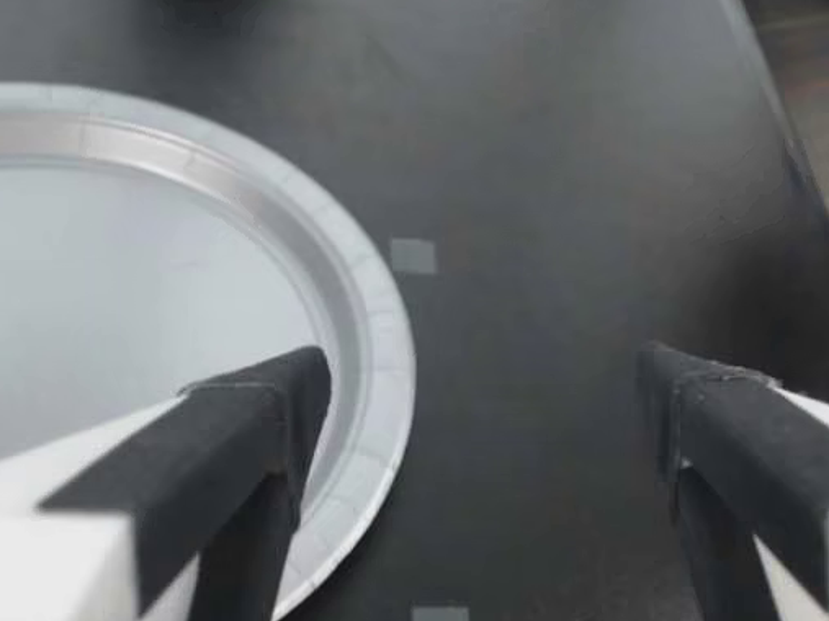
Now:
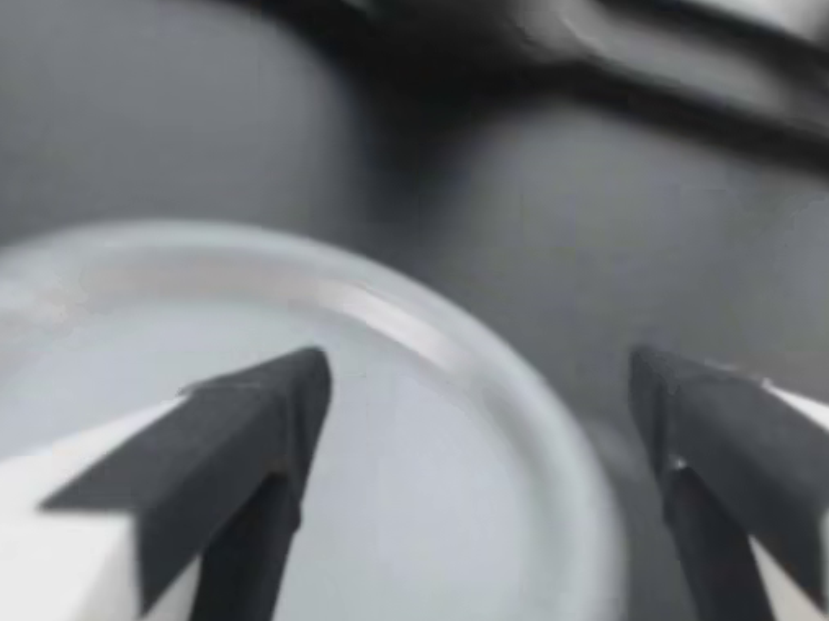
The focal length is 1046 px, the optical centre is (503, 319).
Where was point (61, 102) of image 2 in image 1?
out of view
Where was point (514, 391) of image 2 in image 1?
[322, 224]
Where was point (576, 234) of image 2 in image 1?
[385, 34]
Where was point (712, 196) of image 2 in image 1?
out of view
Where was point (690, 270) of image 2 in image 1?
[513, 58]
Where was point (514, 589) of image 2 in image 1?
[338, 435]
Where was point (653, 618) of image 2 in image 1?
[486, 440]
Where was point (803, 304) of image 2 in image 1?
[635, 80]
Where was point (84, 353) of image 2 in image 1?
out of view
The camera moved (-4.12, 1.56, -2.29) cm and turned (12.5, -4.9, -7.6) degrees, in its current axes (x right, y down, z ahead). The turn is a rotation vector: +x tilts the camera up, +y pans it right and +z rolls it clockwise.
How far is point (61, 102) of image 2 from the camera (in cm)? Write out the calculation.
Same point in image 1: out of view, so can't triangulate
Estimated depth ~ 52.3 cm
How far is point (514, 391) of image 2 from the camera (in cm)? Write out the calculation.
Same point in image 1: (322, 224)
Lens distortion: small
Without the rotation = (322, 224) rotated by (-12.5, 4.9, 7.6) degrees = (412, 435)
Shift in x = 412 - 514 = -102 px
Pixels from centre = 412 - 503 = -91 px
Depth = (focal length * move right - pixels from centre * move ahead) / shift = (1046 * (-4.12) - (-91) * (-2.29)) / (-102) = (-4309.52 - 208.39) / (-102) = -4517.91 / (-102) = 44.3 cm
